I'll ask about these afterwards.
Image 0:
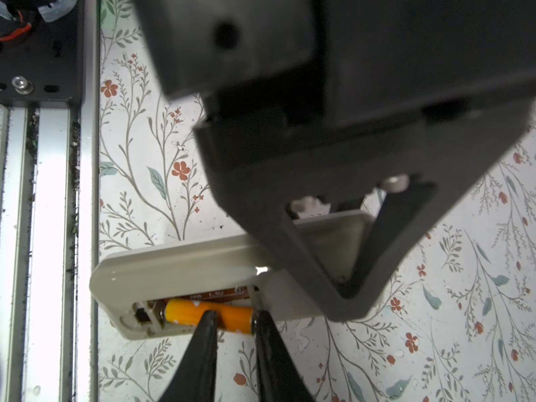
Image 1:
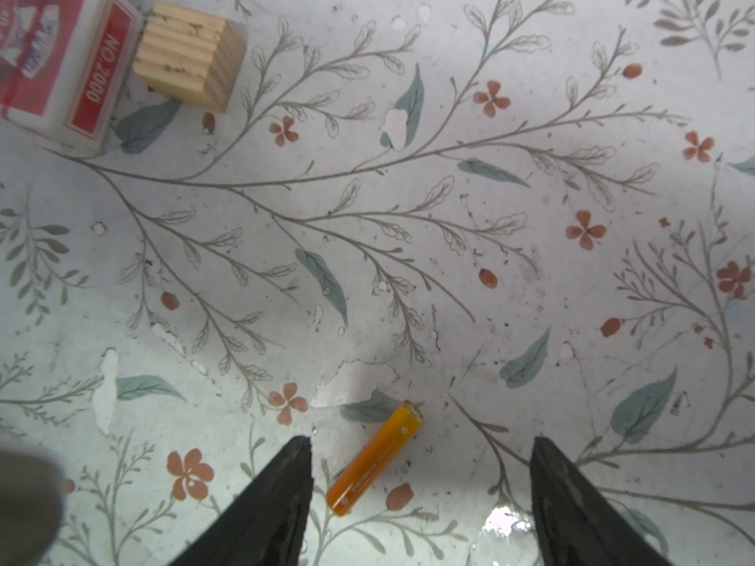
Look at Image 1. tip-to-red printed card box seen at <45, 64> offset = 14 centimeters to the left, 10 centimeters up, 8 centimeters forward
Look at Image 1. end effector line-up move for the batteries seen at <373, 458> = 2 centimeters to the left, 2 centimeters down
